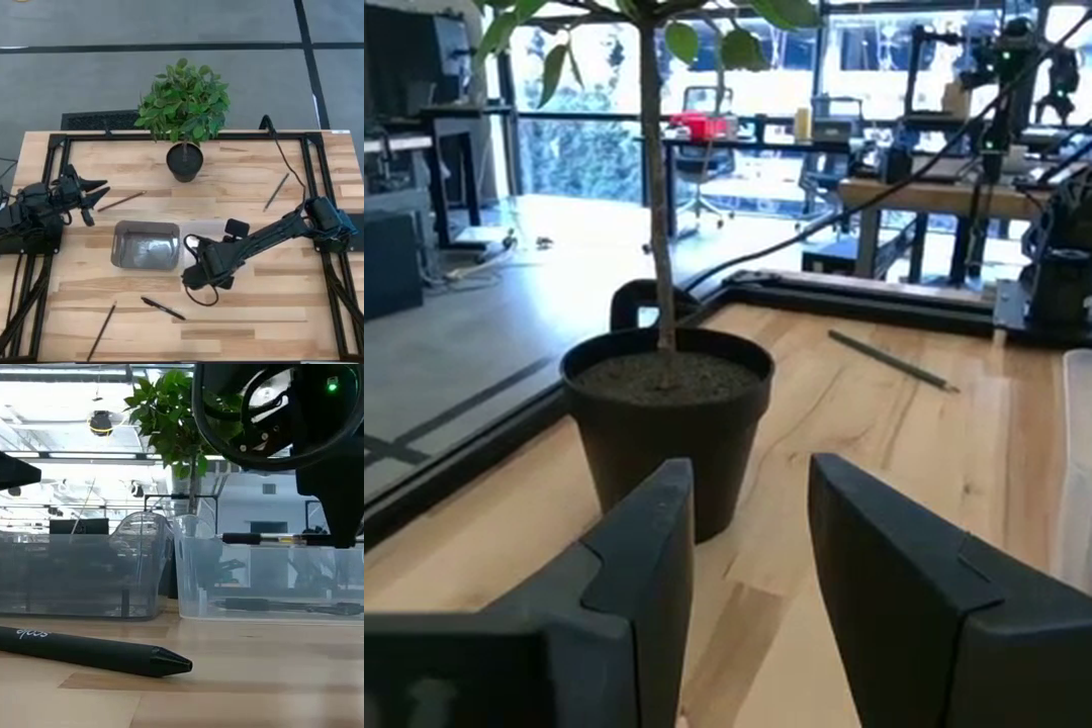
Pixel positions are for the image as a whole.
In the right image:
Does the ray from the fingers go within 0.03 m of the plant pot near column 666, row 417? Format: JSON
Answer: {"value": false}
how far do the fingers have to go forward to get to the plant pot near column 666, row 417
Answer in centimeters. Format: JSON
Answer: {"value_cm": 19.9}
